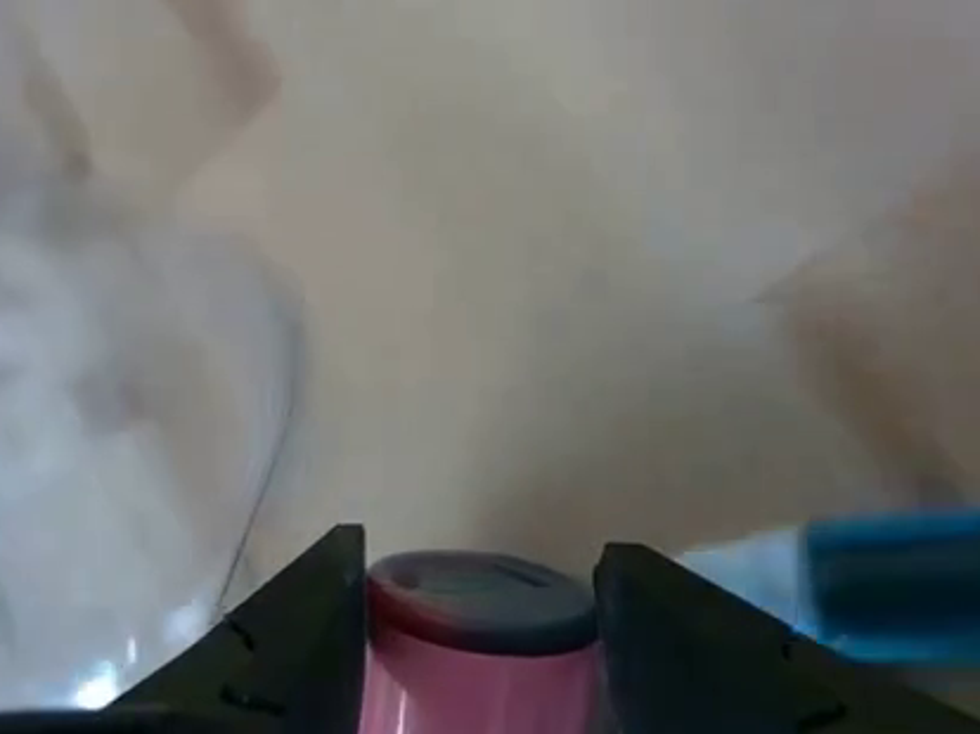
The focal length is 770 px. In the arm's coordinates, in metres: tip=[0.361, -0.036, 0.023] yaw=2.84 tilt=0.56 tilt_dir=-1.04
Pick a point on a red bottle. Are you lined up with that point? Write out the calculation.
Red bottle: at (462, 706)
Spot straight below the gripper: (496, 566)
Error right in the picture: about 0.001 m
Error up in the picture: about -0.016 m
Picture right, in the arm's axes = (cos(yaw), sin(yaw)) = (cos(2.84), sin(2.84)) = (-0.955, 0.297)
Picture up, in the arm's axes = (-sin(yaw), cos(yaw)) = (-0.297, -0.955)
Move = error right * picture right + error up * picture up = 0.001 * (-0.955, 0.297) + (-0.016) * (-0.297, -0.955) = (0.004, 0.016) m
Target = tip + move = (0.361, -0.036) + (0.004, 0.016) = (0.365, -0.020) m
Distance to move = sqrt(0.004^2 + 0.016^2) = 0.016 m
Lined up (within 0.02 m)? 0.016 < 0.02, so yes
